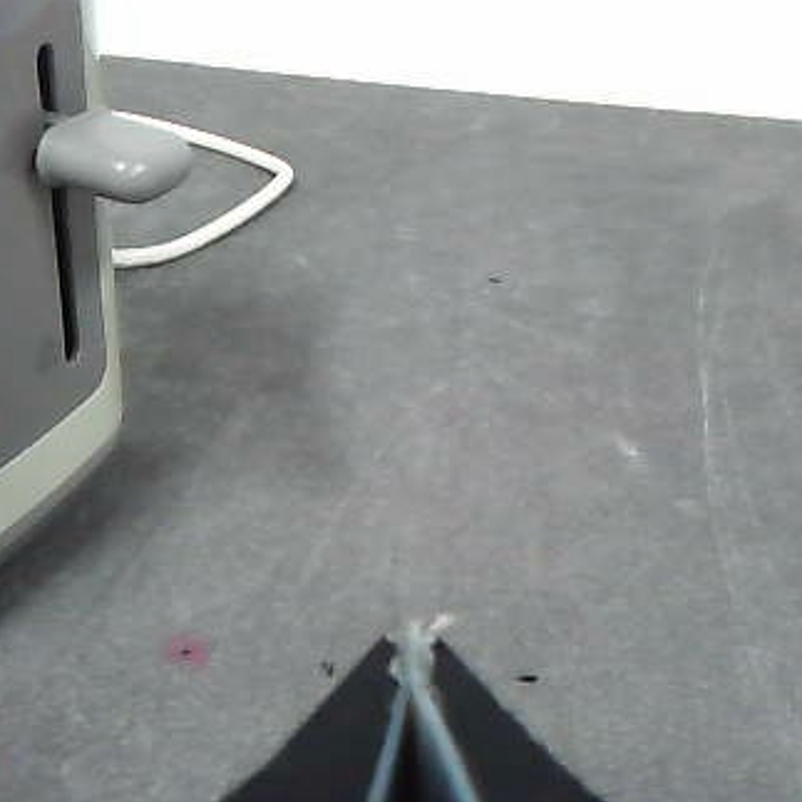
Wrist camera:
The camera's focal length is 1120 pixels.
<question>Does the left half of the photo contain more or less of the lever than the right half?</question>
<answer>more</answer>
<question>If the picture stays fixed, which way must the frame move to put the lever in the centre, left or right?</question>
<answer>left</answer>
